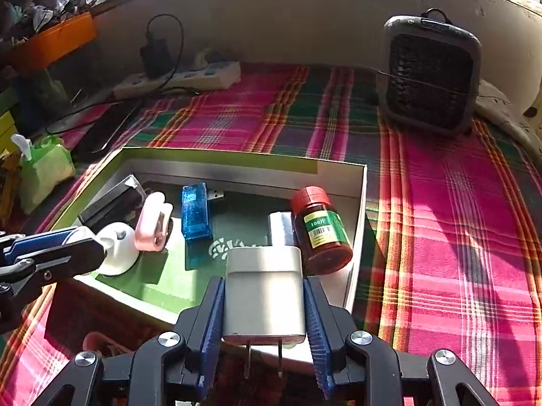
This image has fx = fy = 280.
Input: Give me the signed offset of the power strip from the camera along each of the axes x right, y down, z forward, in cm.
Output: (-6.9, -22.0, 41.4)
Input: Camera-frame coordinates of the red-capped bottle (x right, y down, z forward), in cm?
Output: (3.8, 2.1, 16.2)
